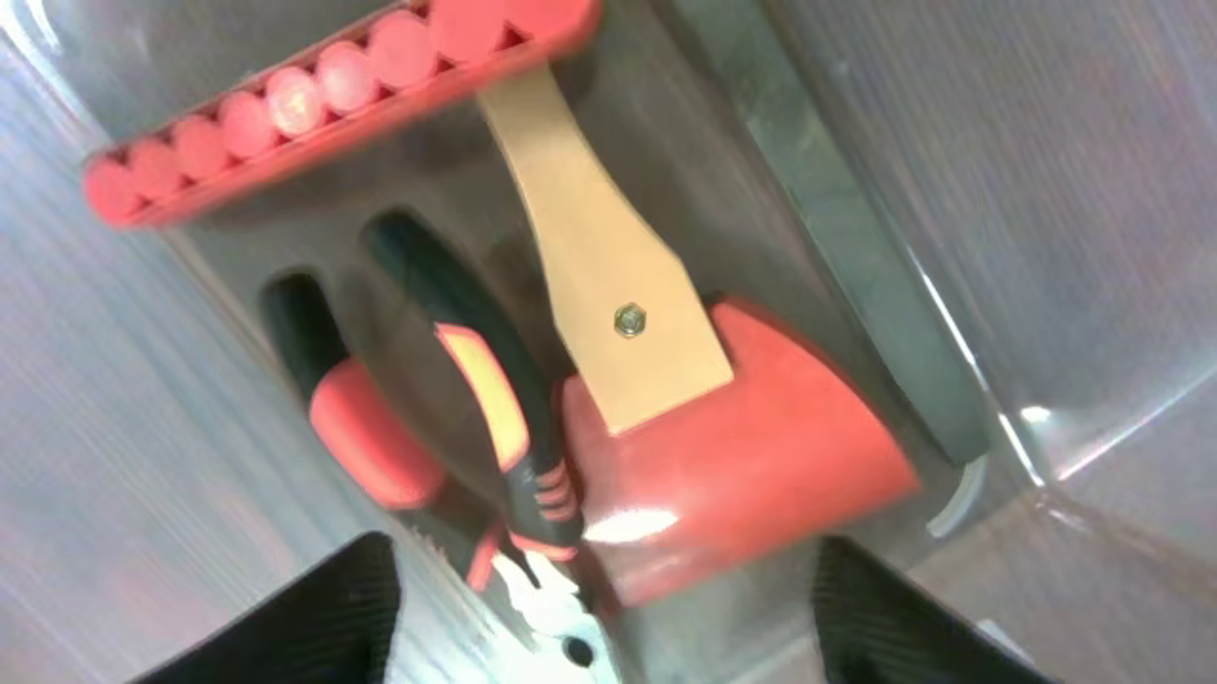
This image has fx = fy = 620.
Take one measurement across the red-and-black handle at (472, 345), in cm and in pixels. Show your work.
Actual size ~ 9.6 cm
Endpoints: (405, 210), (575, 552)
Size in pixels = sqrt((575 - 405)**2 + (552 - 210)**2) = 382 px
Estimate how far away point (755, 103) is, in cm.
16.0
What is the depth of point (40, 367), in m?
0.169
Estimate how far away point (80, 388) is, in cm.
17.0
